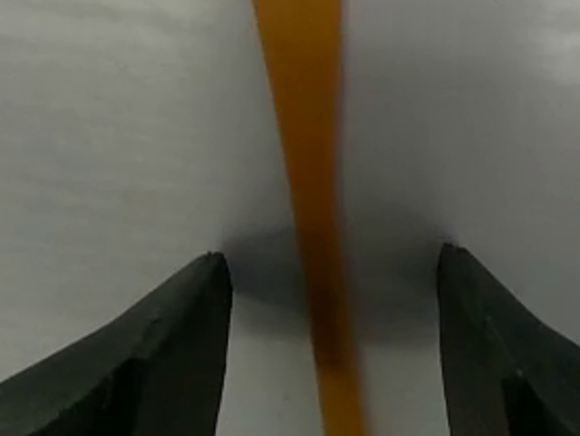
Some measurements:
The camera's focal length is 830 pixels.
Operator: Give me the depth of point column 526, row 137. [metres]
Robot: About 0.133 metres
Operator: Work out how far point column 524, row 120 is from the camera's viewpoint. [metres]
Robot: About 0.132 metres
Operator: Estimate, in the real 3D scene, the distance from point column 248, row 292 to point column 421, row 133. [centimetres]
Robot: About 4.6 centimetres
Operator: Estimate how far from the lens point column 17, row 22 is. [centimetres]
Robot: About 13.4 centimetres
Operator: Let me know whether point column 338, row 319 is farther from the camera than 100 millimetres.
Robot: Yes
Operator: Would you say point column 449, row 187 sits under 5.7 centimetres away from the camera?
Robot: No
